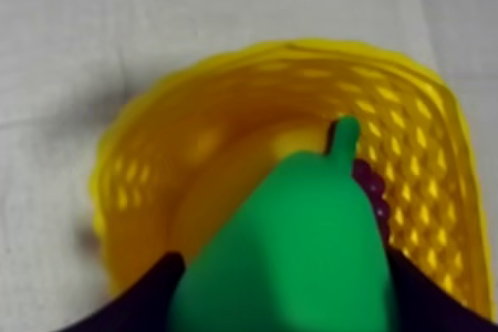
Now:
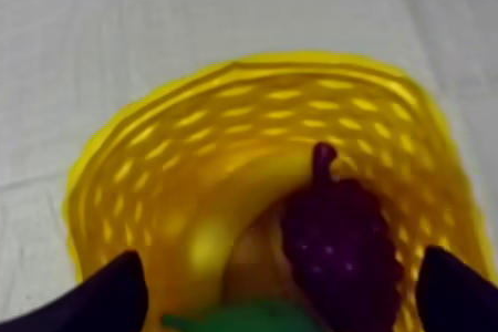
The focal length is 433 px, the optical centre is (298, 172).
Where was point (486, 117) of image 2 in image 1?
[477, 110]
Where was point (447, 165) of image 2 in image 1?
[461, 167]
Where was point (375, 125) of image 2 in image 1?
[391, 113]
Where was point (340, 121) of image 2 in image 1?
[356, 102]
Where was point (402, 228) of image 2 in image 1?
[398, 211]
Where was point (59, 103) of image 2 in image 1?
[51, 40]
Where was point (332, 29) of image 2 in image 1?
[346, 0]
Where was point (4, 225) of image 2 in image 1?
out of view
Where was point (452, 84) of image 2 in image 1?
[451, 73]
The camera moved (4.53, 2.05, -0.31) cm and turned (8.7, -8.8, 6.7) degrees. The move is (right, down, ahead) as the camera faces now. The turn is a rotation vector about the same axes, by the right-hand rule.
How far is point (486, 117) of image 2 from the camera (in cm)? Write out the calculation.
Match in image 1: (477, 110)
Lens distortion: too large to triangulate
Estimated depth ≈ 31.1 cm
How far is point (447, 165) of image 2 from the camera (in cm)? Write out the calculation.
Match in image 1: (461, 167)
Lens distortion: too large to triangulate
Estimated depth ≈ 20.1 cm
